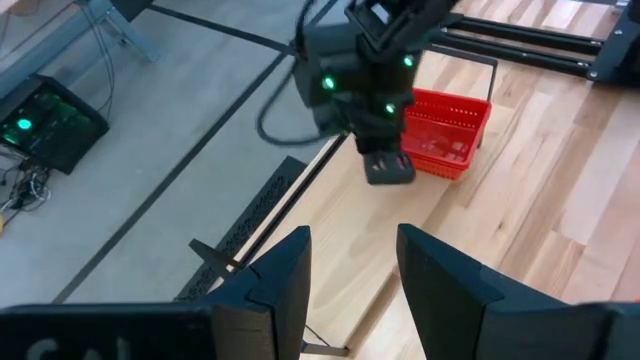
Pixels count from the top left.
[request] Judging from the image, how far is the red basket seen at 441,130 from the point at 283,329? Measure in m. Leave out the unit.
[reply] 0.52
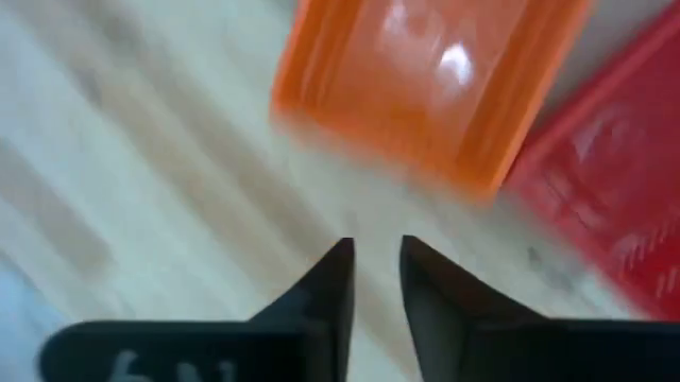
[request] Judging from the image, how far is the point at 120,243 from the red baskets seen at 615,181? Measure in m. Leave out the unit.
[reply] 0.42
